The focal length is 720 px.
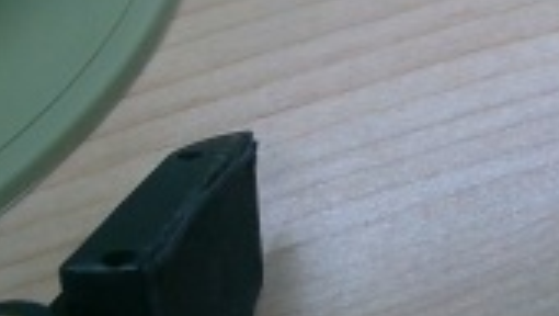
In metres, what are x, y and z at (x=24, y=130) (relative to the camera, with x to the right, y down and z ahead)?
(-0.039, -0.005, 0.122)

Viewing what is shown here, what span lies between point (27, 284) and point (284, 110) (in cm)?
4.6

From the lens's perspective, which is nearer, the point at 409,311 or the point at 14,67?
the point at 409,311

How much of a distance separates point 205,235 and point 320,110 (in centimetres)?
4.9

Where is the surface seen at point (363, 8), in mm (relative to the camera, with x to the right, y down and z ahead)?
(16, -27, 130)

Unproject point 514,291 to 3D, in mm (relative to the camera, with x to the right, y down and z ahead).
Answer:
(34, 20, 100)

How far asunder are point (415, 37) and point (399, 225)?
0.119 feet

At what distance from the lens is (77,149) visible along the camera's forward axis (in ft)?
0.403

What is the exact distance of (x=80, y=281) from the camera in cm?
6.7

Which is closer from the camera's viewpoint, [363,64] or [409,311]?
[409,311]

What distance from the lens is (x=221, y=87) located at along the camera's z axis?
4.94 inches

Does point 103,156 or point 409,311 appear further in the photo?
point 103,156

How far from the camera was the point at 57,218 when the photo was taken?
4.62 inches

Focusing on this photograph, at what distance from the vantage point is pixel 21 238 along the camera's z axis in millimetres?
117

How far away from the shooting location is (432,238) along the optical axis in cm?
10.6

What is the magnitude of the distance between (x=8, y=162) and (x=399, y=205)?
0.060m

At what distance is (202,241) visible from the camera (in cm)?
7.6

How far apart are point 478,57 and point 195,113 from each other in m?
0.049

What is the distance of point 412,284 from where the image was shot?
10.3 cm

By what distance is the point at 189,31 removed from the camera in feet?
0.434

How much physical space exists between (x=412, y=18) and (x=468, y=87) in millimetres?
18
